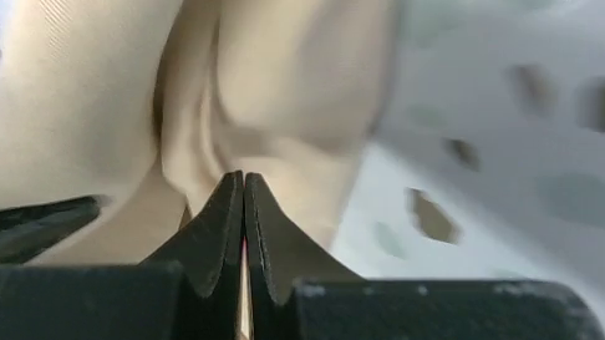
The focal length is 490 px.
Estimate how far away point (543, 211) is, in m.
0.124
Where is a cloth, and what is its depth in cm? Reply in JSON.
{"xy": [202, 24], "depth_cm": 13.9}
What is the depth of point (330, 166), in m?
0.171
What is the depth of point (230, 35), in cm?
13.4
